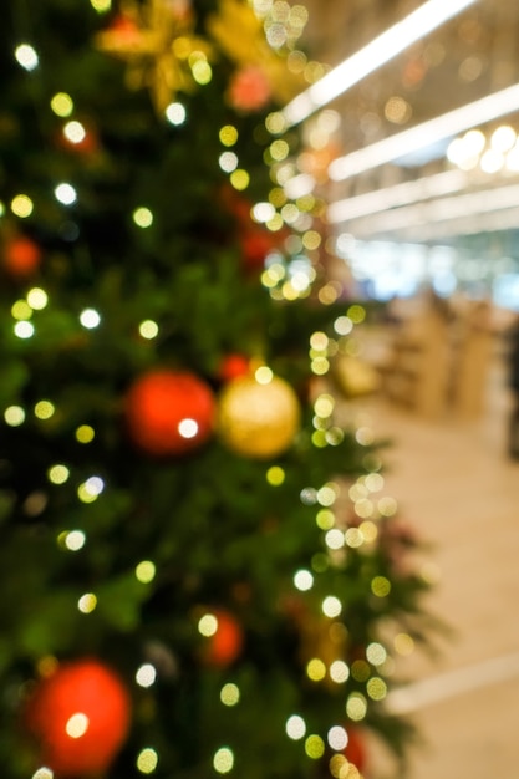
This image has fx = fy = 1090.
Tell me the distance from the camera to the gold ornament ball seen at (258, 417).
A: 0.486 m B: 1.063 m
B
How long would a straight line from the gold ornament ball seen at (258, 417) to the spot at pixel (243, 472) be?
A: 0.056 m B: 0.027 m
A
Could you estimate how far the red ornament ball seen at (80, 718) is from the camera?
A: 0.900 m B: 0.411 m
A
